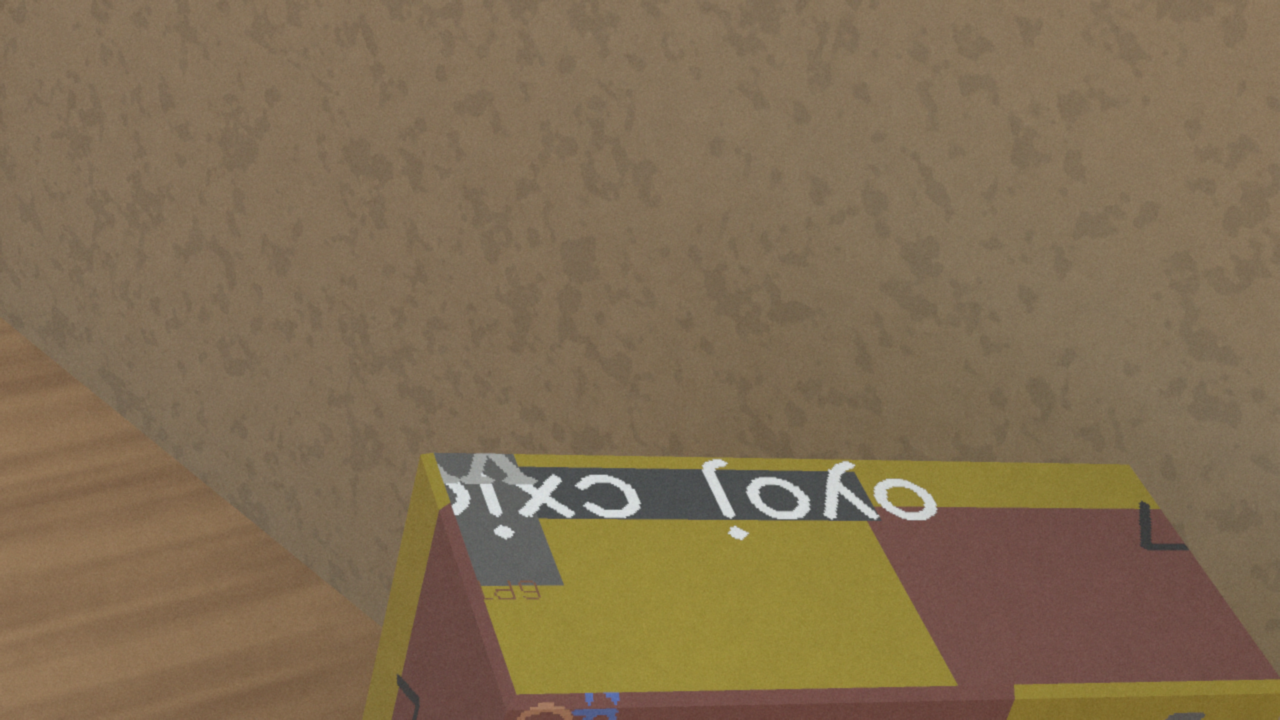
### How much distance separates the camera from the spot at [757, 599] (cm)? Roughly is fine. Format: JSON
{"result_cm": 19}

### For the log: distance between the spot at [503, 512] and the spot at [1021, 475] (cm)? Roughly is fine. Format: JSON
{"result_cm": 5}

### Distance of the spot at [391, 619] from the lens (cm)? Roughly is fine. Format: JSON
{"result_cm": 21}

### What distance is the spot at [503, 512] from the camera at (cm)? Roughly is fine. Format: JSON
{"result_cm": 19}

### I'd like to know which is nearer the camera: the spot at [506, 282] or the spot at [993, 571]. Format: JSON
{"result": "spot at [993, 571]"}

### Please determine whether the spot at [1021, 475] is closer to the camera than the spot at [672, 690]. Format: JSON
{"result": false}

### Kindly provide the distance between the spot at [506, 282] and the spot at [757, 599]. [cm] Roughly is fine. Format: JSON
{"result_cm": 10}

